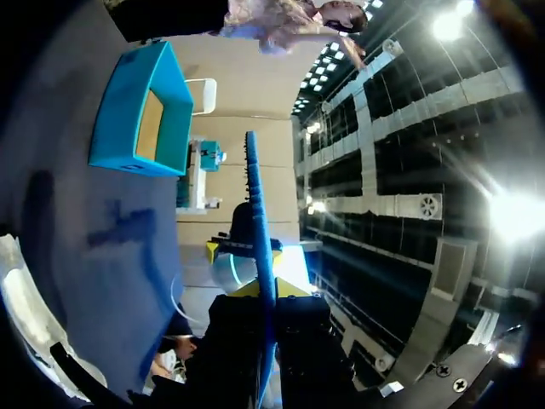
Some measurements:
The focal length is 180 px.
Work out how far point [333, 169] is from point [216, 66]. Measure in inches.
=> Roughly 202.7 in in a straight line.
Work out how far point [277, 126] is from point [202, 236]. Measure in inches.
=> Roughly 74.8 in in a straight line.
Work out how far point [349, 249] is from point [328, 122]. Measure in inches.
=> Roughly 175.5 in in a straight line.
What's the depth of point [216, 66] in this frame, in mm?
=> It's 1576 mm away.
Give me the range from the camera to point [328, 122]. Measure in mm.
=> Roughly 5784 mm.
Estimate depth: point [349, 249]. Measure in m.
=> Maybe 5.113 m.
